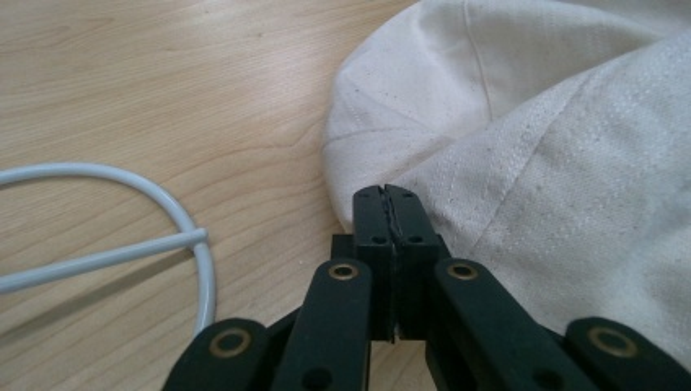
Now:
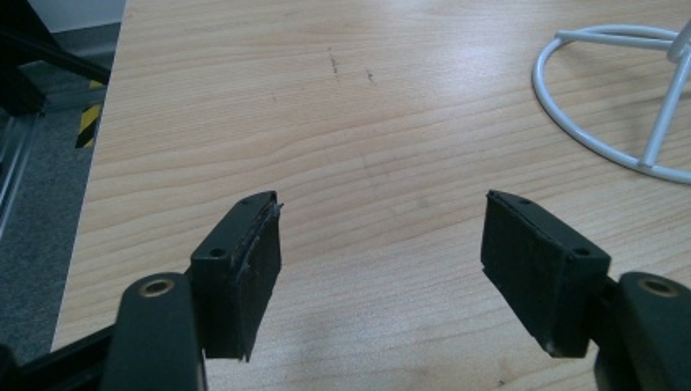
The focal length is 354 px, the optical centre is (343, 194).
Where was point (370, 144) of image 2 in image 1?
out of view
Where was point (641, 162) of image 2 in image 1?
out of view
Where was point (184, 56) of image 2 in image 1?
out of view
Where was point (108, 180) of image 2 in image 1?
out of view
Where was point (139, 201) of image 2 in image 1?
out of view
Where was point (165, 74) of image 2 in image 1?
out of view
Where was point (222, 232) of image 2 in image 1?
on the gripper
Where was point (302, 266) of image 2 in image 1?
out of view
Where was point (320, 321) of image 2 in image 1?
out of view
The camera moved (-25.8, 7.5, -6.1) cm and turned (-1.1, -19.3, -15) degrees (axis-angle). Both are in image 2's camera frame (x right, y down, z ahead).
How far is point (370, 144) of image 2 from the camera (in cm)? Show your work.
Same point in image 1: out of view, so can't triangulate
Estimated depth: about 19.3 cm
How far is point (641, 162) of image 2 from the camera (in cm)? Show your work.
Same point in image 1: out of view, so can't triangulate
Estimated depth: about 17.2 cm
